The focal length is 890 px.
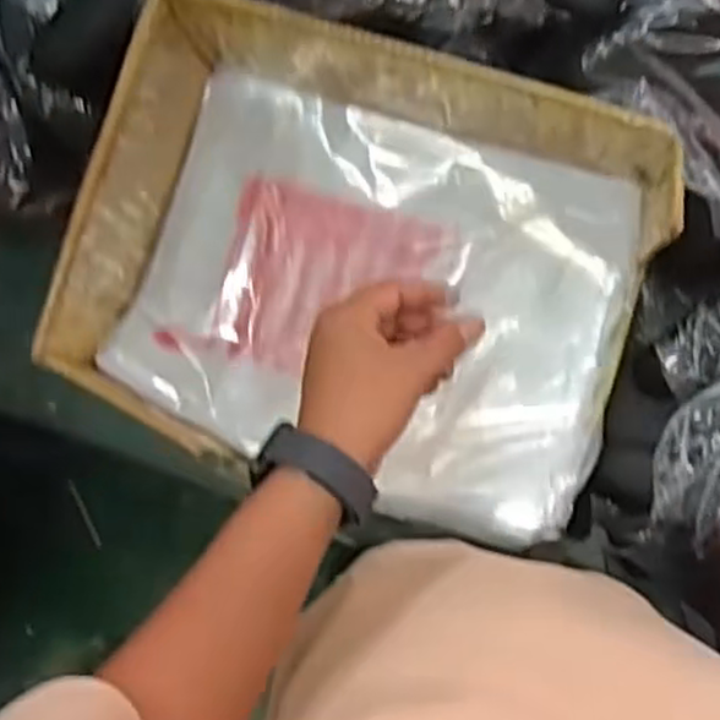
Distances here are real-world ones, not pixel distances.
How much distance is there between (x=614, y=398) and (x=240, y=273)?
1.091 feet

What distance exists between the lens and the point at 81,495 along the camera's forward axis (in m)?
1.516

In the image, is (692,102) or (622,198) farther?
(622,198)

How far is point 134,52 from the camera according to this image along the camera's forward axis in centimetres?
64.1

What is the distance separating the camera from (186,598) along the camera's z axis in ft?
1.465

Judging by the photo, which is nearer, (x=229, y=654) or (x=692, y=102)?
(x=229, y=654)

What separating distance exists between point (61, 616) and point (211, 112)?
1040 millimetres

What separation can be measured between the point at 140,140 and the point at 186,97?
3.53 inches

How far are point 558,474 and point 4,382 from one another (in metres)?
0.525

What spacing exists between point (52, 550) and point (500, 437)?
3.303 feet

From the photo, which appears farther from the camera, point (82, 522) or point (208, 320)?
point (82, 522)

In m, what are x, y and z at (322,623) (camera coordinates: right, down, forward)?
(-0.022, 0.157, 0.541)

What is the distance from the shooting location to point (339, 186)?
0.752 metres

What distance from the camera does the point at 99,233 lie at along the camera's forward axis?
67.2cm

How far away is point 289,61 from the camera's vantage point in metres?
0.700

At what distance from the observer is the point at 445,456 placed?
2.395 feet

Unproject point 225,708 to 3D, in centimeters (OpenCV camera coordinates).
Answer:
(-6.5, 17.0, 44.8)

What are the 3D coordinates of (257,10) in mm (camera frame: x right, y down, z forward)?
(-74, -253, 641)

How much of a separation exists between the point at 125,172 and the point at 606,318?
397 millimetres

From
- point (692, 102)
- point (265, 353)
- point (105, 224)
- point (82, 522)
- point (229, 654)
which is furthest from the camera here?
point (82, 522)

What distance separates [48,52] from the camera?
0.713 meters

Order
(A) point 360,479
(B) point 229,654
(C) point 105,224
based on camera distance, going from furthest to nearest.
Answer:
1. (C) point 105,224
2. (A) point 360,479
3. (B) point 229,654

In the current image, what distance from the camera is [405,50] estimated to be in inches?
24.55
